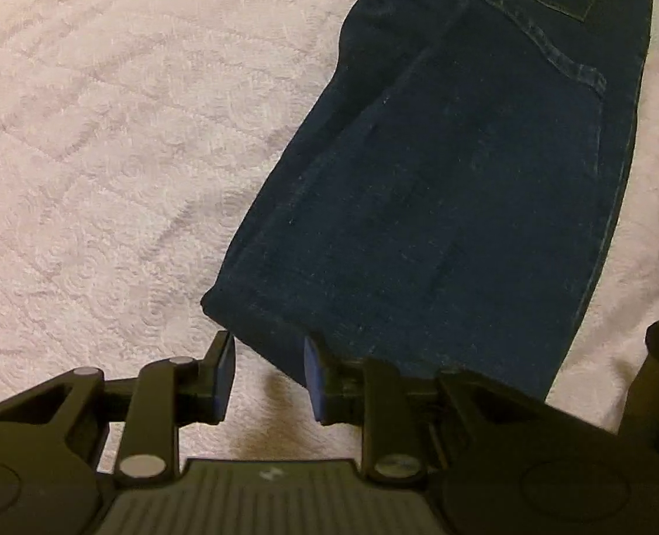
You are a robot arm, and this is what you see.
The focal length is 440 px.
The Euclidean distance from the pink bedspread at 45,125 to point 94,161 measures 6.0 cm.
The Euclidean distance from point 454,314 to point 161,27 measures 28.9 cm.
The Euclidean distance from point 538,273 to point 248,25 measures 25.8 cm.
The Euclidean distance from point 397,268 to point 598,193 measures 14.6 cm.
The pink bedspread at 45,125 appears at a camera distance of 25.3 cm.
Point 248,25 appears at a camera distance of 28.6 cm.
